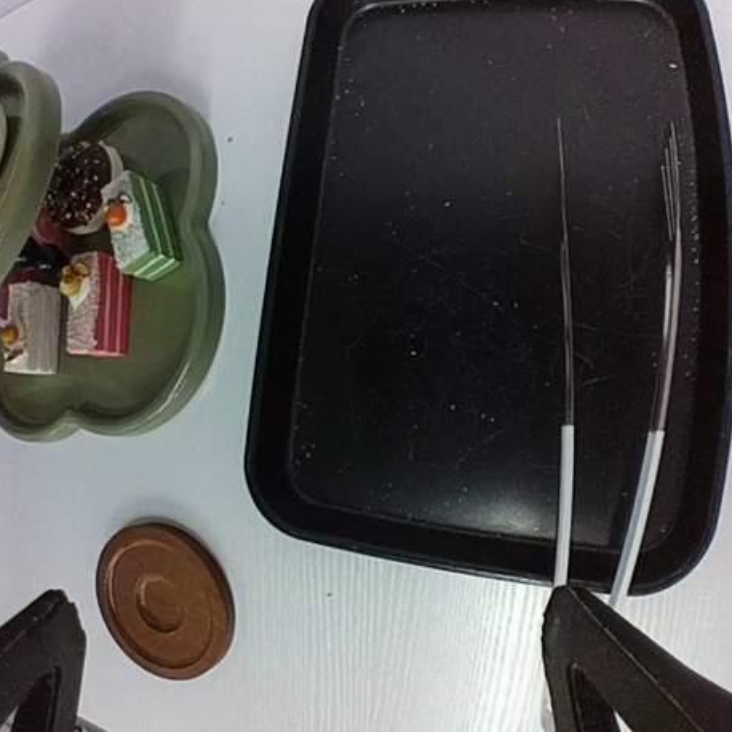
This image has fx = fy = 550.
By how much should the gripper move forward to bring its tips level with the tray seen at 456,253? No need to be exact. 0.21 meters or so.
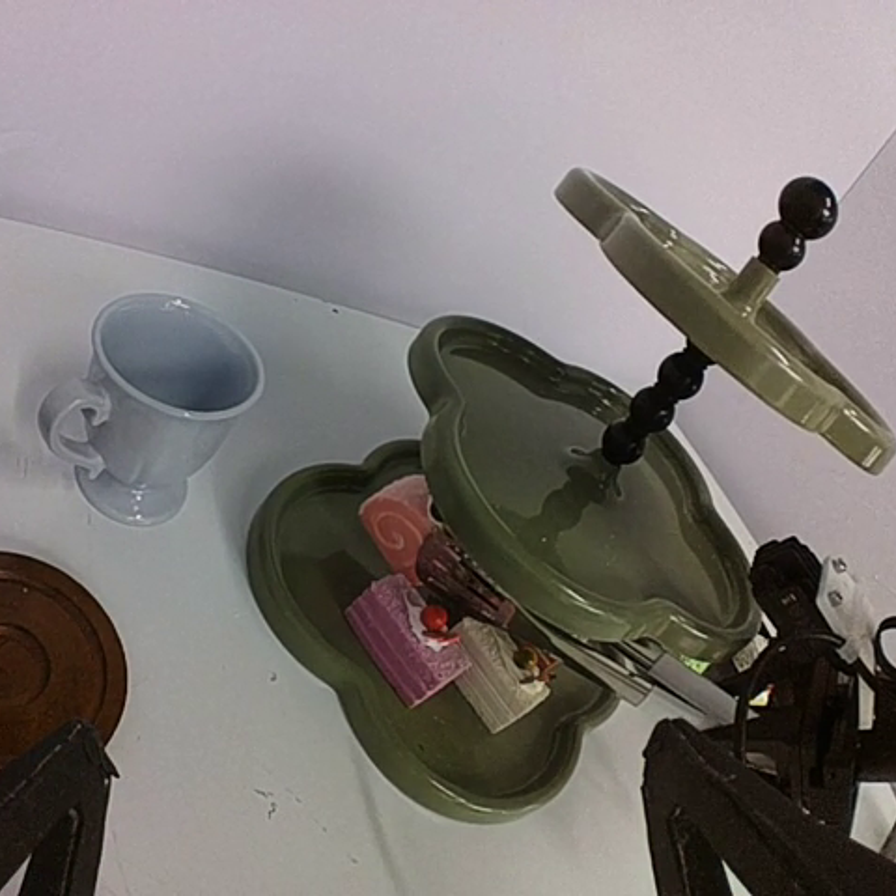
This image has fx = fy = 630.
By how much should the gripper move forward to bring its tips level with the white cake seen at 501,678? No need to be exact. 0.18 meters or so.
